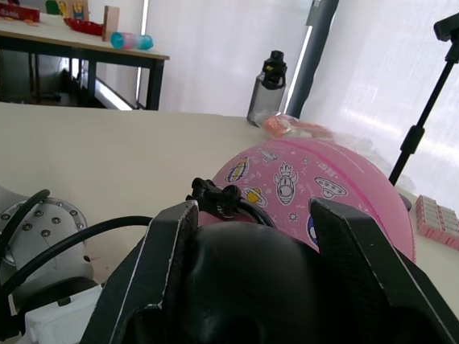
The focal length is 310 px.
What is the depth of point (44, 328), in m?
0.145
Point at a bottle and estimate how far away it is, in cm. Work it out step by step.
Location: (270, 82)
Edges: (262, 115), (278, 51)
Apparent span = √((278 - 262)² + (115 - 51)²) = 66 px
Physical span ≈ 18.2 cm
Depth = focal length · physical span / apparent span = 310 · 18.2 / 66 = 85.5 cm
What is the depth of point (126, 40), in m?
1.423
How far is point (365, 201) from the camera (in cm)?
19.5
